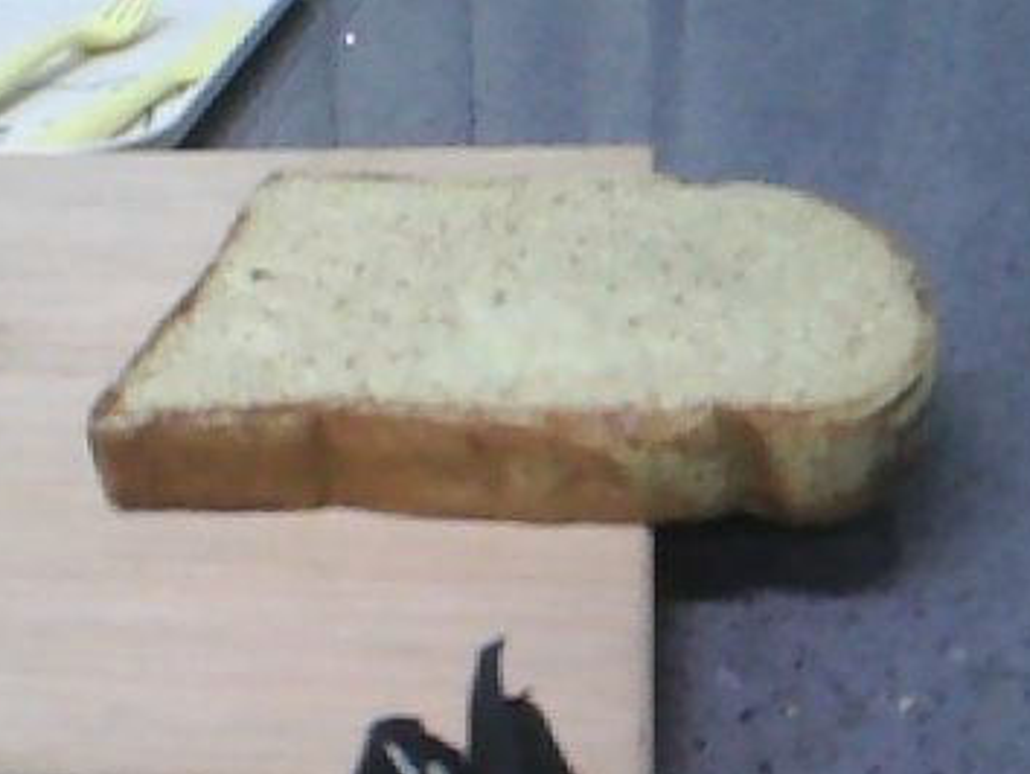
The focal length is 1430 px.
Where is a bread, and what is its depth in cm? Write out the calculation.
Location: (548, 347)
Endpoints: (144, 343), (936, 352)
Size in the image = √((936 − 144)² + (352 − 343)²) = 792 px
Actual size ≈ 14.0 cm
Depth = focal length × actual size / size in the image = 1430 × 14.0 / 792 = 25.3 cm
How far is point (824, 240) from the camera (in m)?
0.288
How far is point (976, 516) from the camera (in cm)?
26.1
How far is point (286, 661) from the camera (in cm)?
21.1
